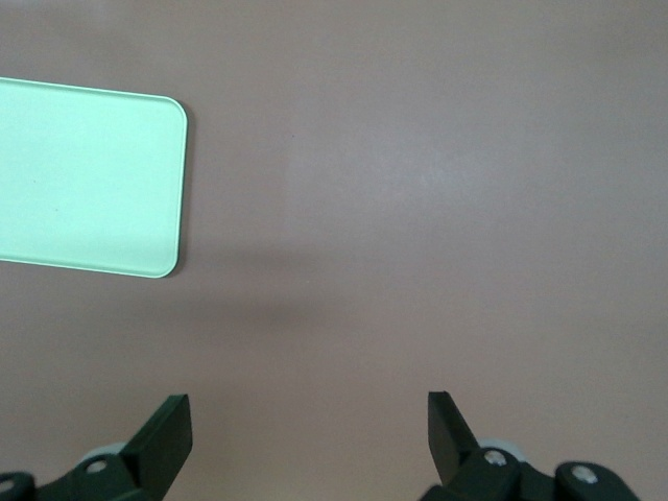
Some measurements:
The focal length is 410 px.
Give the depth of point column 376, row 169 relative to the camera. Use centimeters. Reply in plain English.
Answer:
Close to 59.0 centimetres.
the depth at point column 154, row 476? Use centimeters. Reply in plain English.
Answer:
Close to 12.0 centimetres.
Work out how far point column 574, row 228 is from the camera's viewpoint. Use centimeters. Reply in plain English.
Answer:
59.4 centimetres from the camera.
